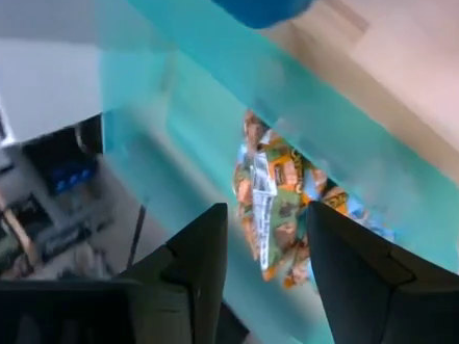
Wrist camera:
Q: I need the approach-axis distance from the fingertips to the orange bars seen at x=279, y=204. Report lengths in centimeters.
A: 10.8 cm
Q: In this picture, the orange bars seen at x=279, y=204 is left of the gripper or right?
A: Right
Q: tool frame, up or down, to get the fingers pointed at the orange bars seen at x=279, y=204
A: Down
